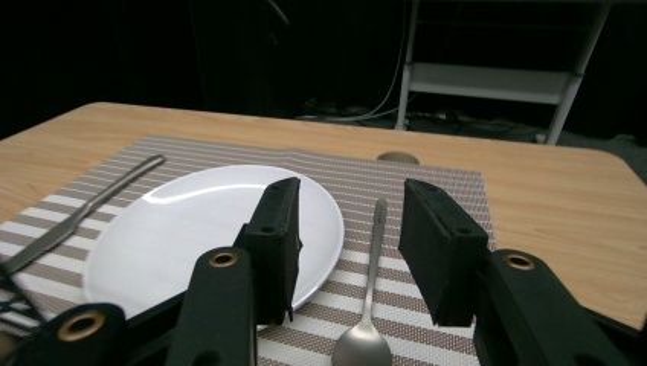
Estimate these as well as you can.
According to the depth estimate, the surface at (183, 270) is 25.9 cm from the camera.
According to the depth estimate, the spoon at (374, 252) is 26.6 cm from the camera.
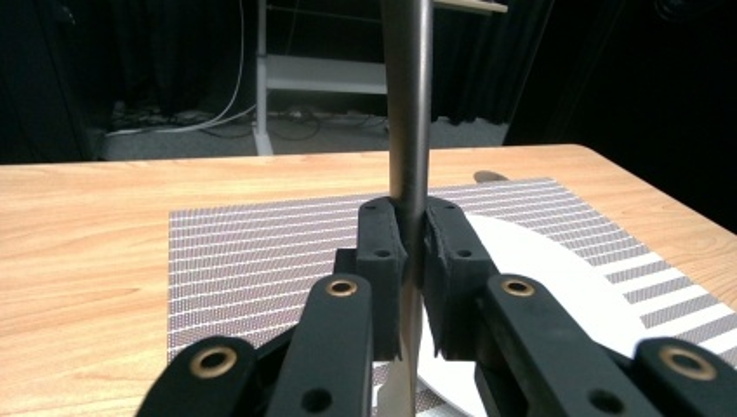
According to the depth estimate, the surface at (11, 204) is 29.8 cm from the camera.
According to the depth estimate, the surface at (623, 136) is 124.9 cm from the camera.
